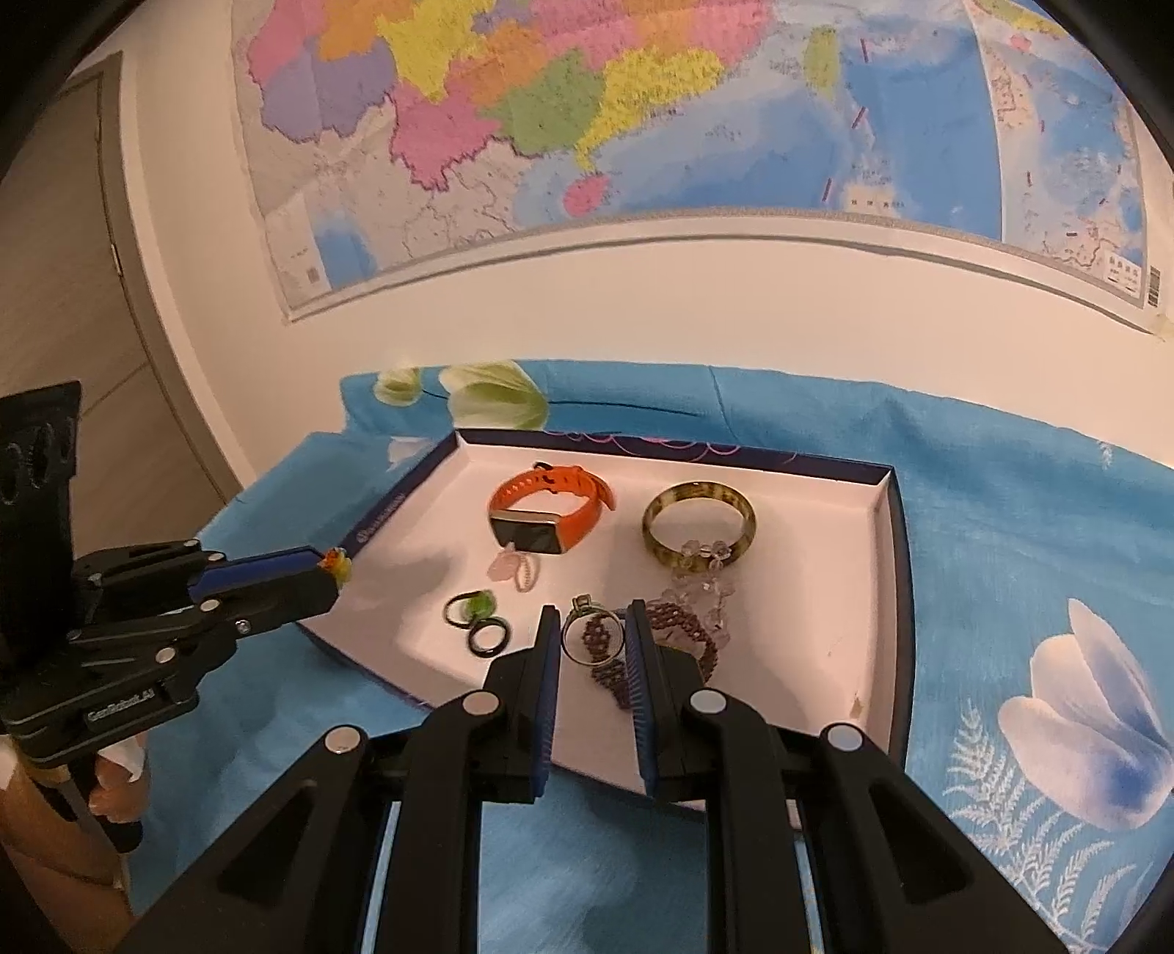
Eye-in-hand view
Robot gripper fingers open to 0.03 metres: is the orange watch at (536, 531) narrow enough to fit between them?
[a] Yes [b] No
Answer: [b]
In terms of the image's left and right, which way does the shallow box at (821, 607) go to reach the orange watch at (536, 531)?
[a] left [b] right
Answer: [a]
